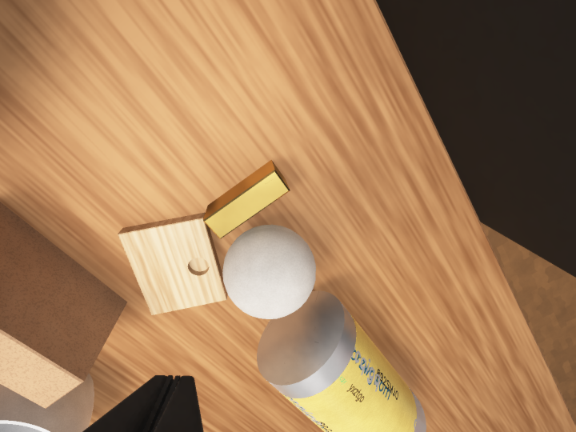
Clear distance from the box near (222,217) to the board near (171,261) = 0.005 metres
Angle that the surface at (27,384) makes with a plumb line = 90 degrees
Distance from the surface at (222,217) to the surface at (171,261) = 0.054 metres
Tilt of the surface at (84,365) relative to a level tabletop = 90 degrees
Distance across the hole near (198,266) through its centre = 0.014 metres
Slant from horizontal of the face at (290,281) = 26 degrees
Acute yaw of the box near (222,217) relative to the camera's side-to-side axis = 34 degrees
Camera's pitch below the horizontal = 66 degrees
